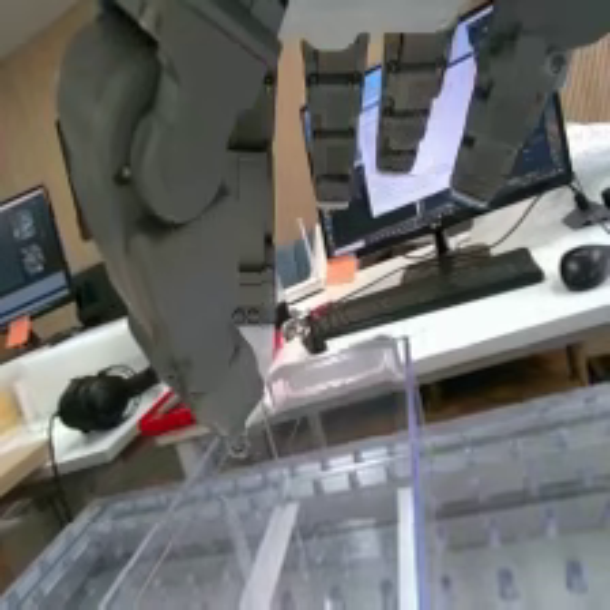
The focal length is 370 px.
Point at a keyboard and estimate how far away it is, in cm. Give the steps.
Pixel: (486, 276)
Opposite edges: (312, 328), (533, 259)
Span in the image = sqrt((533 - 312)^2 + (328 - 259)^2) = 232 px
Actual span ≈ 41.8 cm
Distance from the camera = focal length * actual span / span in the image = 370 * 41.8 / 232 = 66.7 cm
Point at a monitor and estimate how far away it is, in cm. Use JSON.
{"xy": [34, 279], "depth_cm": 126.5}
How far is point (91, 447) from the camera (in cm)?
71.2
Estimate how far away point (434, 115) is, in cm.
81.1
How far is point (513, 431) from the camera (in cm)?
22.1
